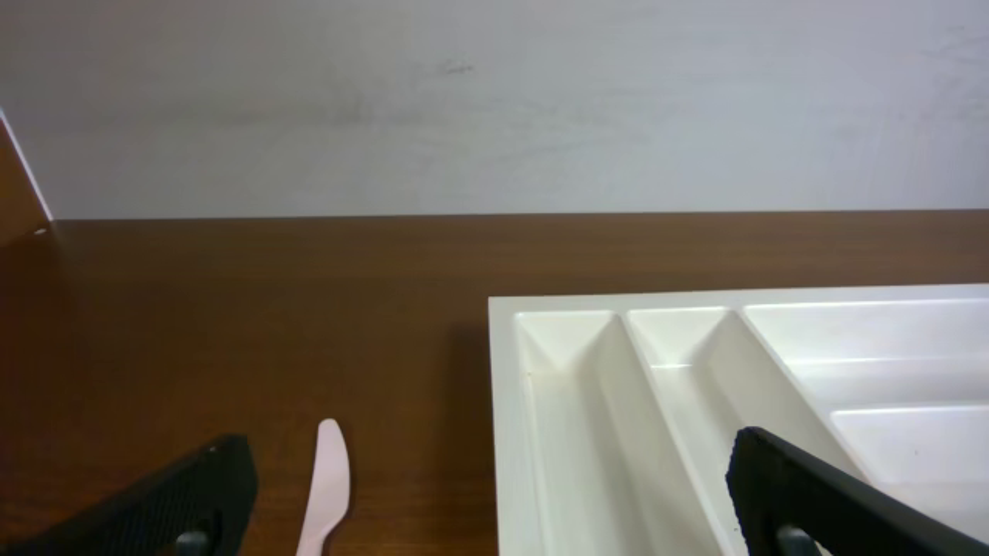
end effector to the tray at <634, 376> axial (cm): 19
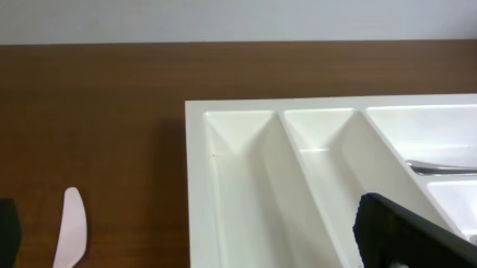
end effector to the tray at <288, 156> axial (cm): 19
